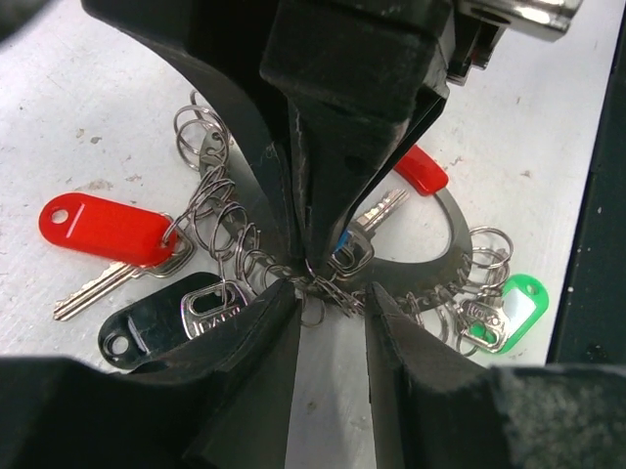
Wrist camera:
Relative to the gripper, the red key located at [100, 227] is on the left.
